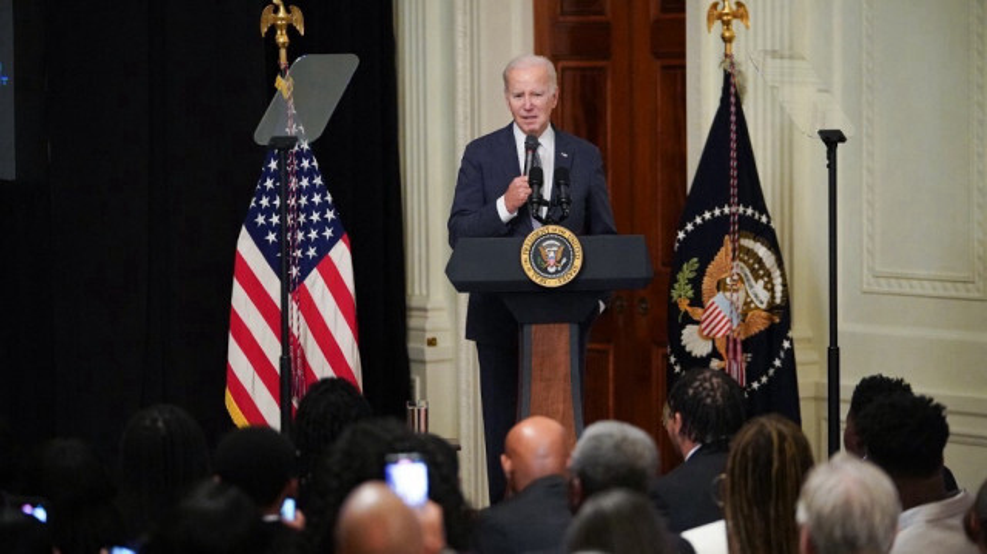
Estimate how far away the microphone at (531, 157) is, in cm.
1033.0
